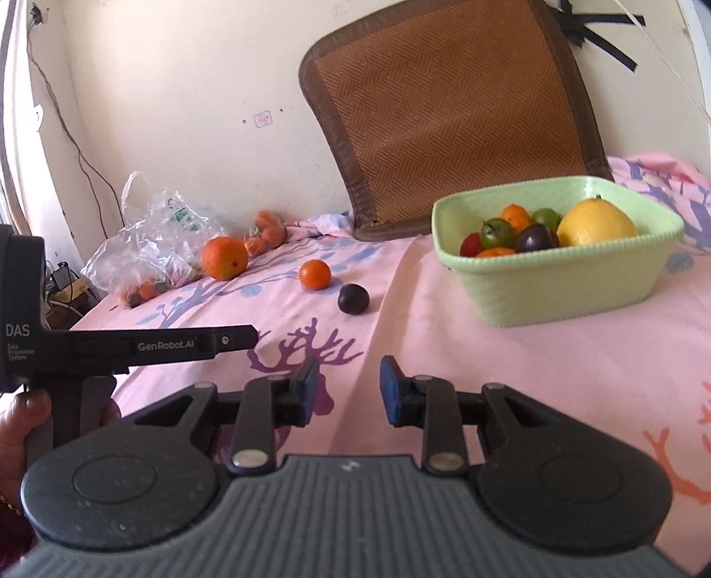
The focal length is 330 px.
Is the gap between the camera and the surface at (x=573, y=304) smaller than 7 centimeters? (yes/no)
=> No.
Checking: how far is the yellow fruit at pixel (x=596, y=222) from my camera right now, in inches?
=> 6.1
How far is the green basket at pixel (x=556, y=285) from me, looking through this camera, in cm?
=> 15.5
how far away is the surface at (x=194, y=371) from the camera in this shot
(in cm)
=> 24.9
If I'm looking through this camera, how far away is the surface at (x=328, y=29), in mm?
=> 388
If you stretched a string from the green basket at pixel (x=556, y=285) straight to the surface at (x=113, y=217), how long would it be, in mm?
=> 976
